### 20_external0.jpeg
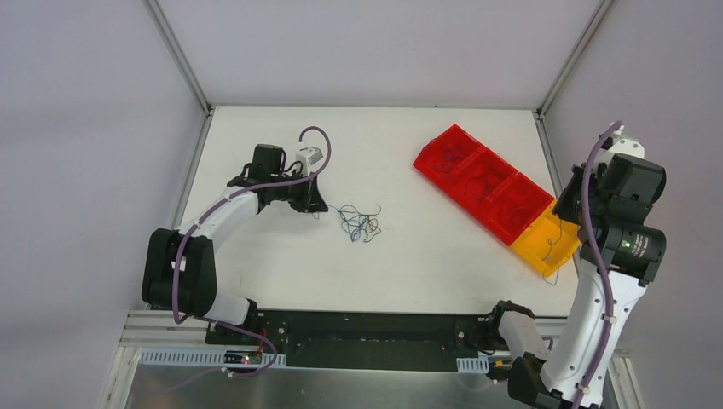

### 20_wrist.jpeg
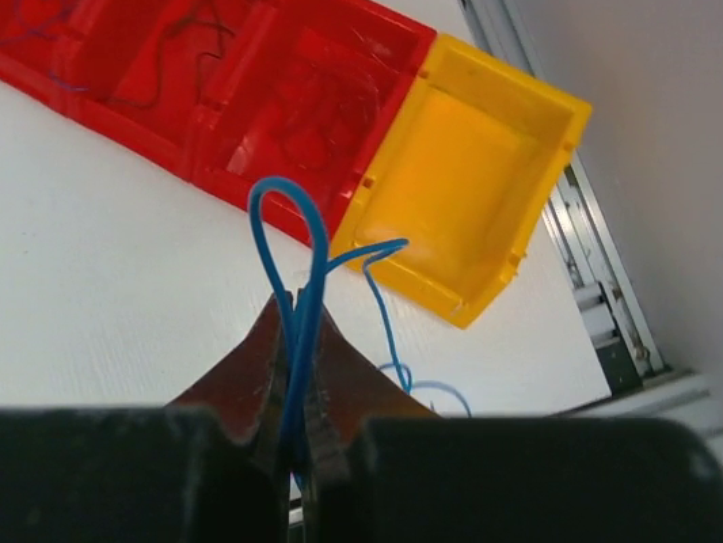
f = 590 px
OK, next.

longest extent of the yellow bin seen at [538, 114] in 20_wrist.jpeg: 18.1 cm
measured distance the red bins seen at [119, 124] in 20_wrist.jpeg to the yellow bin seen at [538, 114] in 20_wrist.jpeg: 32.3 cm
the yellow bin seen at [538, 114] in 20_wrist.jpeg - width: 11.9 cm
